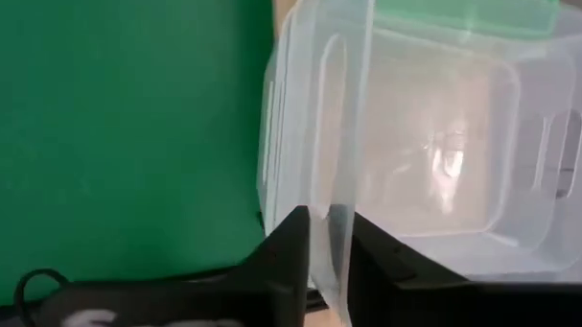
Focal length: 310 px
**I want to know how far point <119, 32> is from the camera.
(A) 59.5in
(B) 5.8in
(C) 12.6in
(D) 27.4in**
C

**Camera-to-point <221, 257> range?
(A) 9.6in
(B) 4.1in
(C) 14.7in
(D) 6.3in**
C

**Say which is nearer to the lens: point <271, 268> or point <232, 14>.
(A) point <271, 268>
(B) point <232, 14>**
A

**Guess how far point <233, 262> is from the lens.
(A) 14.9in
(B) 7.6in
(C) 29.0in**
A

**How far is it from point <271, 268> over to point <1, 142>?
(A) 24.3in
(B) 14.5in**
B

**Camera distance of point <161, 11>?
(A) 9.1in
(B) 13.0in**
B

